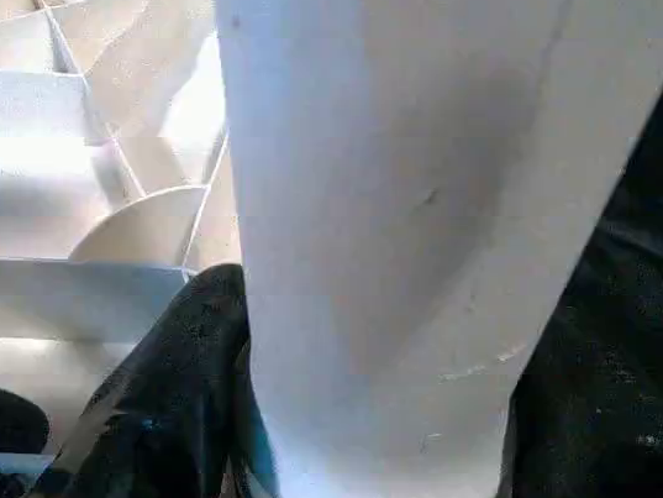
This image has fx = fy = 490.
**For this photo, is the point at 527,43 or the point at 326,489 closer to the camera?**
point at 527,43

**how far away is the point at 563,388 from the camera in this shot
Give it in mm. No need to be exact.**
68

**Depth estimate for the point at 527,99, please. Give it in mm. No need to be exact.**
40

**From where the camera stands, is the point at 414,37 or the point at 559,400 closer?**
point at 414,37

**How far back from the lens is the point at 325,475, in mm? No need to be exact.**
71

